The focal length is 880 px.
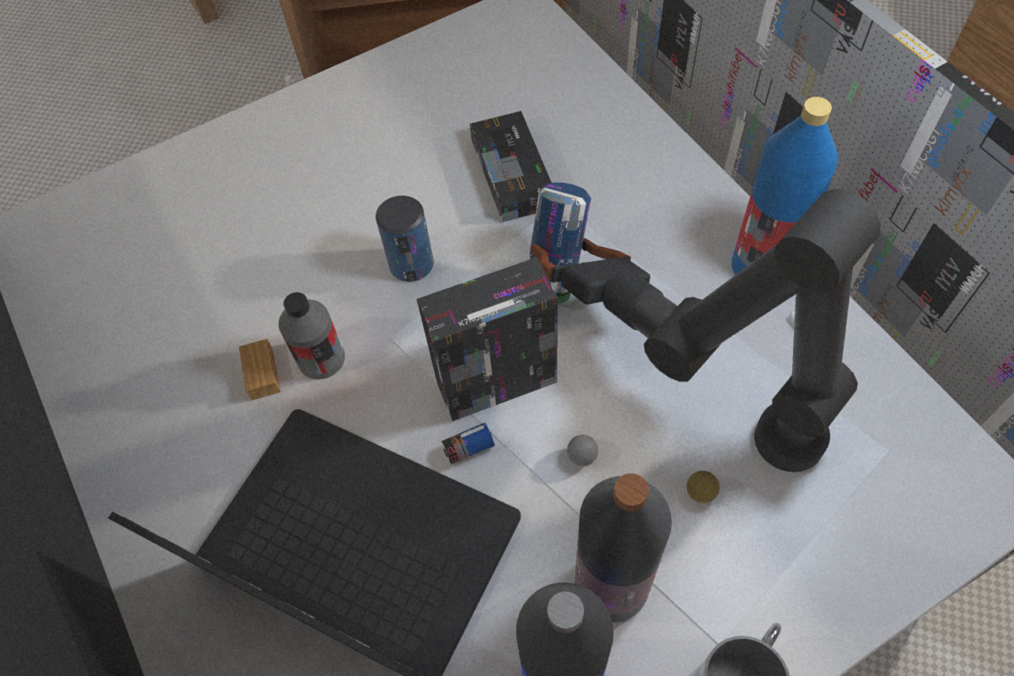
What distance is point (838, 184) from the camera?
4.133ft

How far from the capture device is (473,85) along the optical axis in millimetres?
1480

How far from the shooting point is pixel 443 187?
4.491 ft

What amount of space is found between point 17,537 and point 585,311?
73.8cm

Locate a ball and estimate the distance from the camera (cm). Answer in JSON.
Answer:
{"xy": [703, 487], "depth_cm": 105.9}

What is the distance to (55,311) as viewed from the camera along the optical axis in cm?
128.3

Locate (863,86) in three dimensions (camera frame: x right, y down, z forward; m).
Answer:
(0.456, -0.322, 1.126)

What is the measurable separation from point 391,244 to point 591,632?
63.2 centimetres

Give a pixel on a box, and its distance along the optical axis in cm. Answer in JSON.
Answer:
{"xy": [510, 164], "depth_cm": 133.6}

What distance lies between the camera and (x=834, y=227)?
79.2 cm

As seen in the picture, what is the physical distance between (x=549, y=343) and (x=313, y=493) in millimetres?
352

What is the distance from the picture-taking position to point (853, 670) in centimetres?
165.1

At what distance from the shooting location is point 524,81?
1480mm

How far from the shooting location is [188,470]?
1.14 metres

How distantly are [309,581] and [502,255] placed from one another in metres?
0.53

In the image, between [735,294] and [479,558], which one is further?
[479,558]

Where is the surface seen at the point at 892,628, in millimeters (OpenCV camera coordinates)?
(440, 332, 1004)

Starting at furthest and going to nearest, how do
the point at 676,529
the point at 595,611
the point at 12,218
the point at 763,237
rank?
the point at 12,218 → the point at 763,237 → the point at 676,529 → the point at 595,611

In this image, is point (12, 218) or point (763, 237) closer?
point (763, 237)
